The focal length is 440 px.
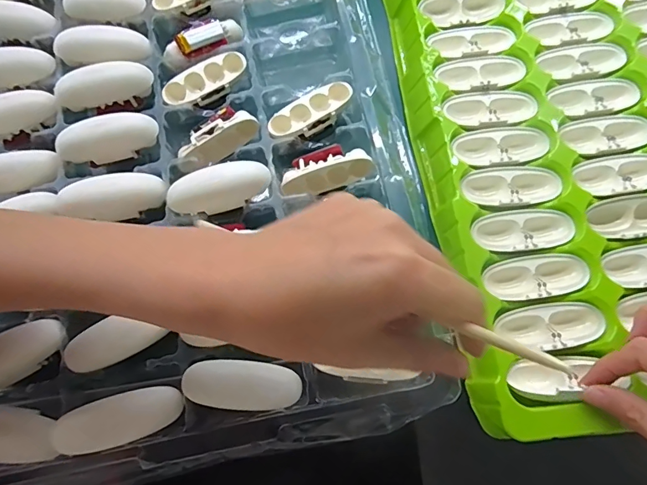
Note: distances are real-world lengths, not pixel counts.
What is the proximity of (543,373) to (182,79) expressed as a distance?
0.32m

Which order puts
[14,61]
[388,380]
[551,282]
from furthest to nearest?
[14,61] > [551,282] > [388,380]

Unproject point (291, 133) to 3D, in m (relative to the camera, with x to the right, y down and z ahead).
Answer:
(-0.022, -0.076, 0.307)

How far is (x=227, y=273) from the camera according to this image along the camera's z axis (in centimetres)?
16.7

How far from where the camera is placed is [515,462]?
116.7 centimetres

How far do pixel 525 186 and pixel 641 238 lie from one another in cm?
7.9

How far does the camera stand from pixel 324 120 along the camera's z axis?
314mm

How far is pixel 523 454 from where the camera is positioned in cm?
117.1

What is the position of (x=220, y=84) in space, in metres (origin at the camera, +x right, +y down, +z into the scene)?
(-0.077, -0.118, 0.328)

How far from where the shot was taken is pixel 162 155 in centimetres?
30.3

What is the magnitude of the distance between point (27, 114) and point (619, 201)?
0.41 m

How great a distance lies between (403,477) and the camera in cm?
52.6

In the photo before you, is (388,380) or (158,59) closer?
(388,380)

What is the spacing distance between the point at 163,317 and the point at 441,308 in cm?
10.6

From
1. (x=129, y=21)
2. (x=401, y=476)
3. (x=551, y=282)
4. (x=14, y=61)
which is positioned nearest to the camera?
(x=551, y=282)

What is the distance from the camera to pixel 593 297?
268mm

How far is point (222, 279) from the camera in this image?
6.56 inches

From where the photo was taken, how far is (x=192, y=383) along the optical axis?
0.811ft

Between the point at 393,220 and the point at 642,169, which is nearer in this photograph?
the point at 393,220

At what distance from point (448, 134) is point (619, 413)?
0.19m

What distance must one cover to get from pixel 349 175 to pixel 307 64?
0.12m

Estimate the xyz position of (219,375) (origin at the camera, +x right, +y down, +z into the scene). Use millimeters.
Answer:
(-59, 76, 250)
